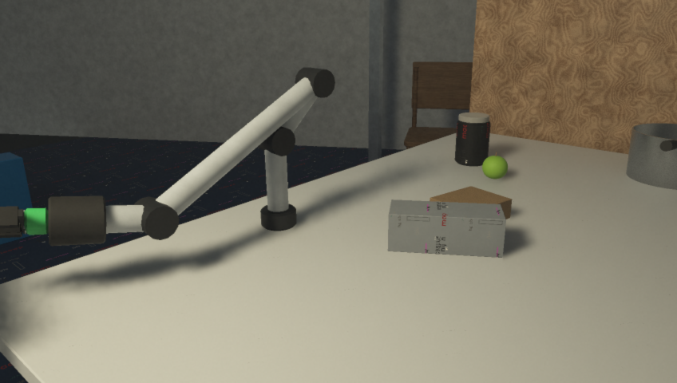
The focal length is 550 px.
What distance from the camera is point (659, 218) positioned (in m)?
1.09

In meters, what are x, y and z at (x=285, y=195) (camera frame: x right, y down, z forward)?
(-0.101, 0.007, 1.040)

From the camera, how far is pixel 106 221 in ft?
2.58

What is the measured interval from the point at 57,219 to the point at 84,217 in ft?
0.11

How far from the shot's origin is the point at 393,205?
3.183ft

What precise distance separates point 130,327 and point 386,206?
1.953 ft

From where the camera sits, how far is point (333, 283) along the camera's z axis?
2.768ft

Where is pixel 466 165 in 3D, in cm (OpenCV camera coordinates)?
(33.9, -6.9, 145.0)

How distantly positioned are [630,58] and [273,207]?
1120 millimetres

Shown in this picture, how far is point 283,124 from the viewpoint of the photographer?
1.00 m

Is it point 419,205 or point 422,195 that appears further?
point 422,195

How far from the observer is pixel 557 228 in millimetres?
1041

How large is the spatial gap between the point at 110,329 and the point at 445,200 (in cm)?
64.0

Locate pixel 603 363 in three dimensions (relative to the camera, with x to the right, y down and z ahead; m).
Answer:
(0.314, 0.204, 0.650)

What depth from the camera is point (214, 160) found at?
88.5cm

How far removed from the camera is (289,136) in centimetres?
100.3

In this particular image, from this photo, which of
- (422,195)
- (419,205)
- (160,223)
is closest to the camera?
(160,223)

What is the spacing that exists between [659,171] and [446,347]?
2.843 ft

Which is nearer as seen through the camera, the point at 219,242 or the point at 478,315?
the point at 478,315

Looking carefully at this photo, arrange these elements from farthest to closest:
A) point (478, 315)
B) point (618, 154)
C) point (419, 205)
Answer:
point (618, 154) → point (419, 205) → point (478, 315)

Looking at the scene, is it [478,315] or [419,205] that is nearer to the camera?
[478,315]

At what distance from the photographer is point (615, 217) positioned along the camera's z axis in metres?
1.09

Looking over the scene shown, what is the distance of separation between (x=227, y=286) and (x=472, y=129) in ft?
2.72
